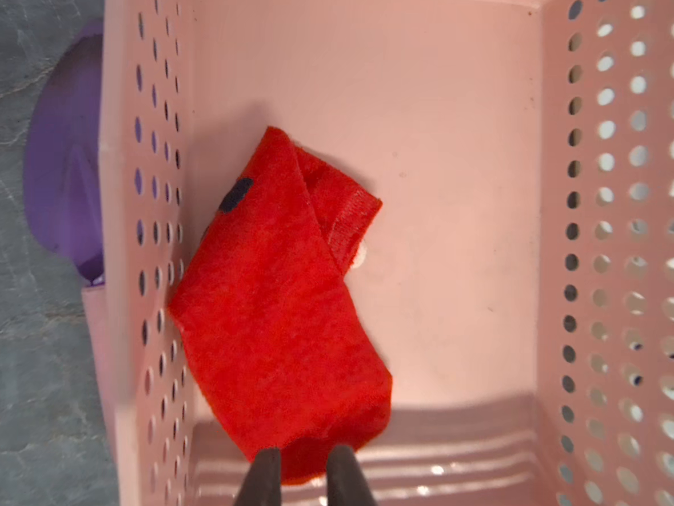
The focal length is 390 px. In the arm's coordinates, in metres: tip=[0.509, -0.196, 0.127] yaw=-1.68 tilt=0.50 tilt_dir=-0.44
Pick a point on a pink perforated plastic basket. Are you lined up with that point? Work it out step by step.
Pink perforated plastic basket: at (622, 211)
Going straight down, the gripper lands at: (265, 374)
Offset right in the picture ~ 0.159 m
Offset up in the picture ~ 0.068 m
Picture right, in the arm's axes = (cos(yaw), sin(yaw)) = (cos(-1.68), sin(-1.68)) = (-0.109, -0.994)
Picture up, in the arm's axes = (-sin(yaw), cos(yaw)) = (0.994, -0.109)
Move = offset right * picture right + offset up * picture up = 0.159 * (-0.109, -0.994) + 0.068 * (0.994, -0.109) = (0.050, -0.165) m
Goal = tip + move = (0.509, -0.196) + (0.050, -0.165) = (0.559, -0.361) m
Distance to move = sqrt(0.050**2 + (-0.165)**2) = 0.172 m
Lined up (within 0.02 m)? 0.172 >= 0.02, so no
